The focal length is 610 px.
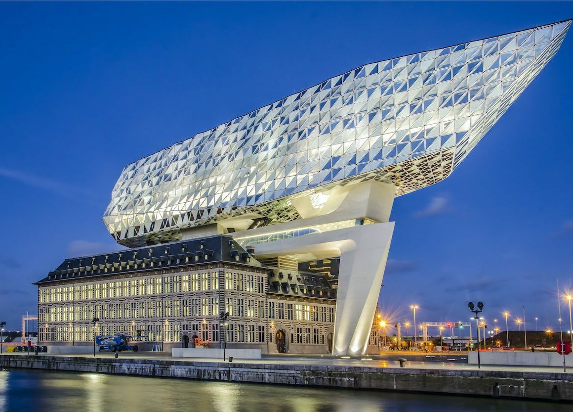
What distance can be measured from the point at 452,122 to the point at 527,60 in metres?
10.5

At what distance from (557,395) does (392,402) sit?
8626 millimetres

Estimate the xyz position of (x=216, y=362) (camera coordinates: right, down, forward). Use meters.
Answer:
(-5.62, 12.56, 49.12)

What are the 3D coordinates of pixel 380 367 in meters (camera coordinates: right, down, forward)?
(6.30, 10.78, 40.88)

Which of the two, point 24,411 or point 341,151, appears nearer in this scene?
point 24,411

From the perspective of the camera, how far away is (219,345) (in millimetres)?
77062

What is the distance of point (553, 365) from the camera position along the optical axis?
1633 inches

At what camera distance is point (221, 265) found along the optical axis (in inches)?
3140

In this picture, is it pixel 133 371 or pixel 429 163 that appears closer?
pixel 133 371

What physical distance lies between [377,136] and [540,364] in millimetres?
39367

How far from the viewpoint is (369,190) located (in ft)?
260

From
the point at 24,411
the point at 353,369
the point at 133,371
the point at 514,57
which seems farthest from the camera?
the point at 514,57

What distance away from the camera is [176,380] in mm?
48969

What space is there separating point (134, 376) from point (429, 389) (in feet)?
91.7

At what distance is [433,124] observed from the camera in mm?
72250

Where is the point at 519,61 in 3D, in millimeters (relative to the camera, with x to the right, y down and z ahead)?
(26377, -16300, 69000)

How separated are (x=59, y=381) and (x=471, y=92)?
53.3 m

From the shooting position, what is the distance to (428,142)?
71.9 meters

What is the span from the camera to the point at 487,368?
129ft

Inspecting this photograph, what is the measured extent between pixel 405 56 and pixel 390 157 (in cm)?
1329

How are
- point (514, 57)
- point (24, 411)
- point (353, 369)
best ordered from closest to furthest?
1. point (24, 411)
2. point (353, 369)
3. point (514, 57)

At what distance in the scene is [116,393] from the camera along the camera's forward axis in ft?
128

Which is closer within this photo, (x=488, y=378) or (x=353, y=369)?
(x=488, y=378)
